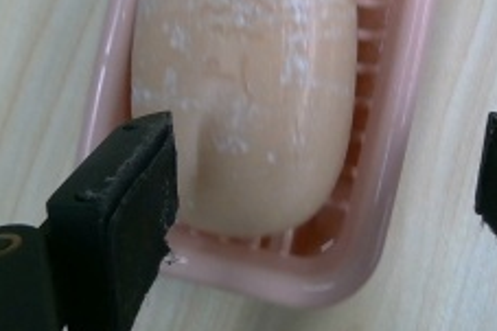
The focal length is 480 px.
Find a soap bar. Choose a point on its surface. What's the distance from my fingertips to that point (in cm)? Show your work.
Where the fingertips would meet: pixel (327, 145), depth ≈ 11.4 cm
Soap bar: pixel (246, 23), depth ≈ 11.2 cm
Forward = object depth − fingertip depth = 11.2 − 11.4 = -0.2 cm
Right of the fingertips ≈ -1.9 cm
Down from the fingertips ≈ -2.9 cm
Distance = √(forward² + right² + down²) = √((-0.2)² + (-1.9)² + (-2.9)²) = 3.5 cm
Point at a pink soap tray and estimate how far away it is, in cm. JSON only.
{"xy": [301, 268], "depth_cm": 12.5}
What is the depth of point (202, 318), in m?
0.155
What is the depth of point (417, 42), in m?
0.120
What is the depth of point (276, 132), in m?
0.111
